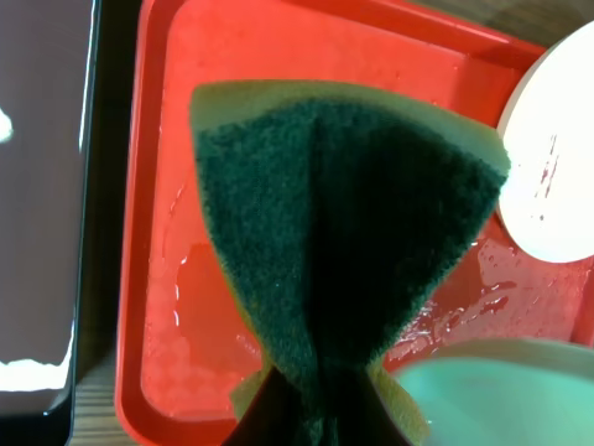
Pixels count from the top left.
**Question:** quick check: the point at x=547, y=325 or the point at x=40, y=126 closer to cam?
**Answer:** The point at x=40, y=126.

**Question:** Quick check: how far is the point at x=35, y=72 from the point at x=116, y=124?
**Answer:** 4.3 cm.

**Question:** What's the depth to the point at x=116, y=124?
**Answer:** 22.3 cm.

**Question:** Give the depth of the point at x=349, y=73 relative to the camera.
**Answer:** 25.1 cm.

**Question:** Which sits further from the lens, the point at x=84, y=403 or the point at x=35, y=72?
**Answer:** The point at x=84, y=403.

**Question:** distance from camera to the point at x=213, y=281?
**Answer:** 25.8 cm.

**Question:** Any idea how far the point at x=547, y=325 is from the point at x=213, y=281?
**Answer:** 30.5 cm.

**Question:** How far are the point at x=84, y=403 and the point at x=40, y=126 from each other?
**Answer:** 16.4 cm.

